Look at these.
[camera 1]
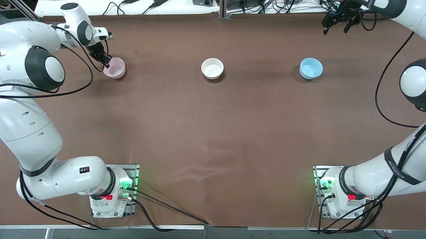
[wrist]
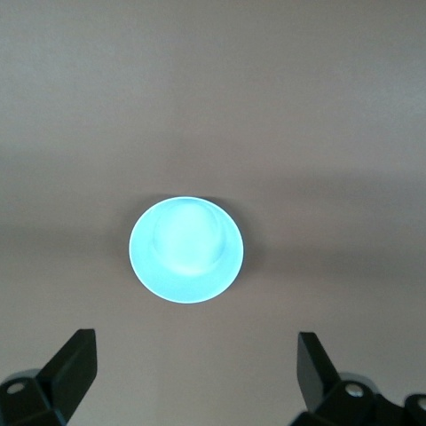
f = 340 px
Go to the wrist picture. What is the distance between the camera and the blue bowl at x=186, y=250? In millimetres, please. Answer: 404
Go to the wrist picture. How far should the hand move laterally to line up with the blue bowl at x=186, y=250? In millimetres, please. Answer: left 29
